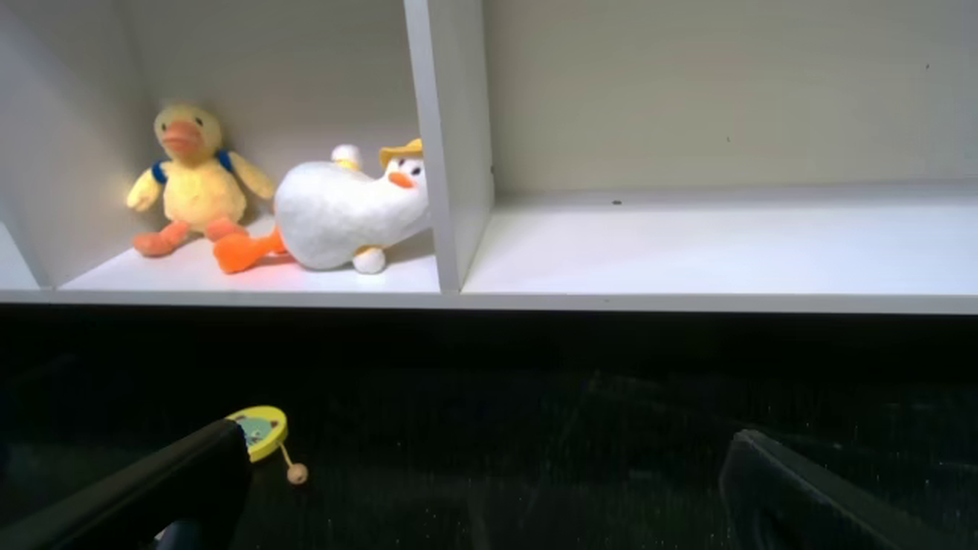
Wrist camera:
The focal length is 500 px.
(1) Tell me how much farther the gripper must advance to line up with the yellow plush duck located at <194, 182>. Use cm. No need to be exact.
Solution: 33 cm
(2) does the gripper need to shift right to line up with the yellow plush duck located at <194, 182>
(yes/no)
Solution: No
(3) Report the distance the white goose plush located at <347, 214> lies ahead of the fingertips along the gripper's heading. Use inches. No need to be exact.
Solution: 9 in
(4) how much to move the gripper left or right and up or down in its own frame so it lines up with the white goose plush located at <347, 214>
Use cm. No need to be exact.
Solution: Left by 10 cm, down by 5 cm
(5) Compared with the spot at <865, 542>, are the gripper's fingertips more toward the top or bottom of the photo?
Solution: Top
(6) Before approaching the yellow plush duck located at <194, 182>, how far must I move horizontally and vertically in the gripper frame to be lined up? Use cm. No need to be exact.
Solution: Left by 25 cm, down by 5 cm
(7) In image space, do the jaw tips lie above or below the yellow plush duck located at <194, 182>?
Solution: Below
